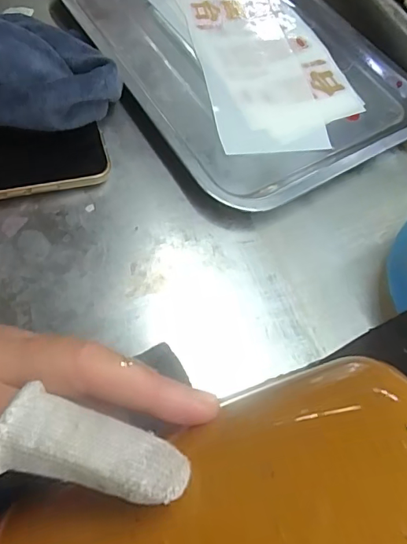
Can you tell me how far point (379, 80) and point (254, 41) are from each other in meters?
0.13

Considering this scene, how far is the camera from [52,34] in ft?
1.16

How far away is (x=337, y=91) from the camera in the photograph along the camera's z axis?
0.44 meters

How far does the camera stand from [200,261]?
33.6 centimetres

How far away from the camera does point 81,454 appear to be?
15.1 cm

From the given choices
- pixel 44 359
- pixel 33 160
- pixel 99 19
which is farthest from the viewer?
pixel 99 19

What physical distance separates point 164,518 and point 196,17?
45.2cm

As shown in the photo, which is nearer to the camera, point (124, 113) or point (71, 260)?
point (71, 260)

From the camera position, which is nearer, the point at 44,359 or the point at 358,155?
the point at 44,359

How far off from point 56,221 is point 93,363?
177 millimetres

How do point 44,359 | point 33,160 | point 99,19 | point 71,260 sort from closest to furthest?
point 44,359
point 71,260
point 33,160
point 99,19

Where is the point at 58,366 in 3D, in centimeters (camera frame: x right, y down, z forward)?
(-5.4, 3.2, 17.3)

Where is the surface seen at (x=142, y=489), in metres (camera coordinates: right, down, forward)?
(-0.019, 0.060, 0.148)

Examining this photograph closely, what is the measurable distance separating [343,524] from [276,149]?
0.30m

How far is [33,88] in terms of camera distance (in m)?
0.30

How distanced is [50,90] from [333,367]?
0.26 m

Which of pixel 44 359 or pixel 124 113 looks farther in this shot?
pixel 124 113

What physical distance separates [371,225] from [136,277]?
0.648ft

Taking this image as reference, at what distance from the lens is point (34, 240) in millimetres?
317

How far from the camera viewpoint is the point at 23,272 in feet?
1.00

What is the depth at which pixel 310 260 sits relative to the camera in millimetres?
357

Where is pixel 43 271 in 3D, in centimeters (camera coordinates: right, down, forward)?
(-10.9, -0.3, 30.8)

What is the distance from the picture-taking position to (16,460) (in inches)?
6.11
